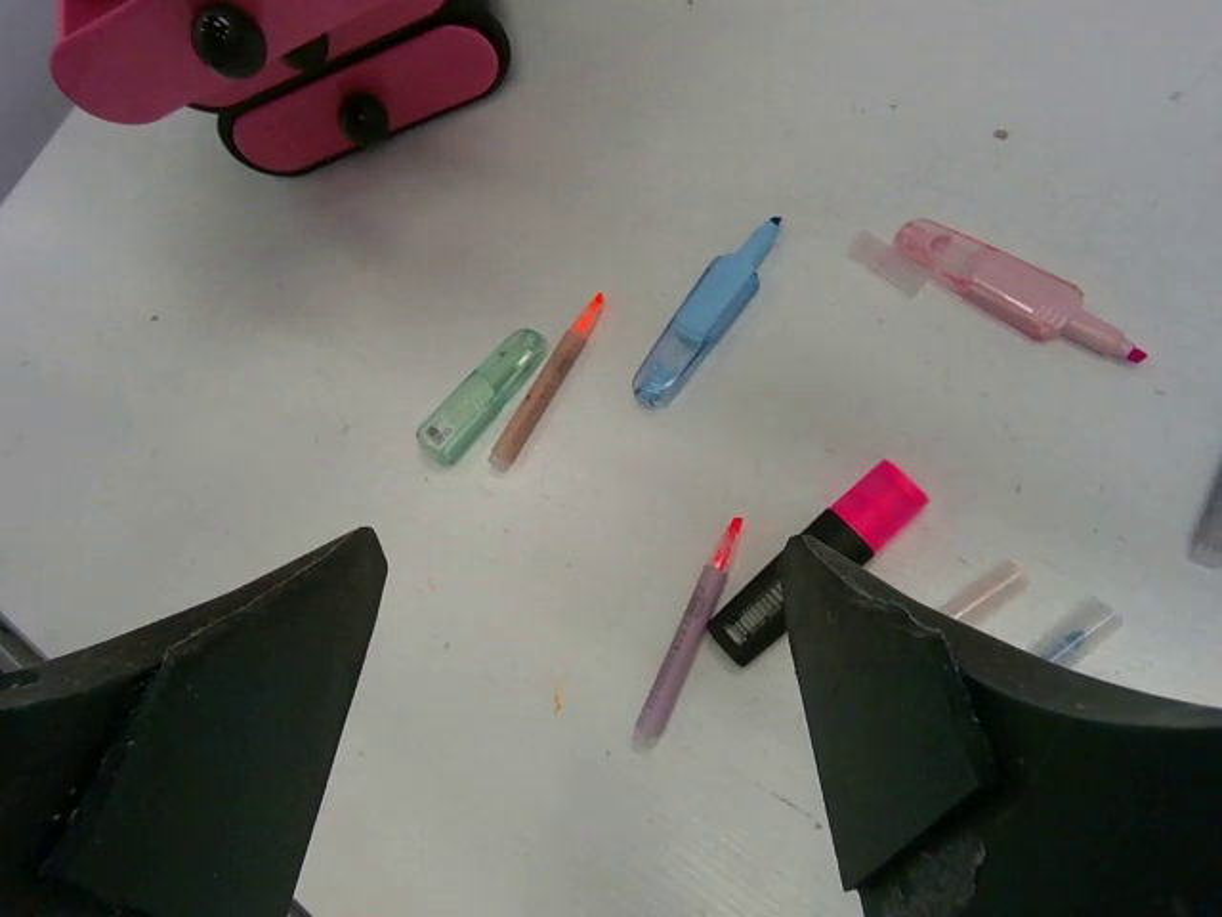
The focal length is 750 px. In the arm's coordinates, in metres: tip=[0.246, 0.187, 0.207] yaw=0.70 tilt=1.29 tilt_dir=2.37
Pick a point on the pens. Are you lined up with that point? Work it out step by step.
Pens: pixel (682, 660)
Going straight down, the gripper lands at: (736, 670)
Error right in the picture: about -0.021 m
Error up in the picture: about 0.005 m
Picture right, in the arm's axes = (cos(yaw), sin(yaw)) = (cos(0.70), sin(0.70)) = (0.765, 0.644)
Picture up, in the arm's axes = (-sin(yaw), cos(yaw)) = (-0.644, 0.765)
Move = error right * picture right + error up * picture up = -0.021 * (0.765, 0.644) + 0.005 * (-0.644, 0.765) = (-0.019, -0.010) m
New position = tip + move = (0.246, 0.187) + (-0.019, -0.010) = (0.227, 0.177) m
Distance to move = sqrt((-0.019)^2 + (-0.010)^2) = 0.021 m
Lined up (within 0.02 m)? 0.021 >= 0.02, so no
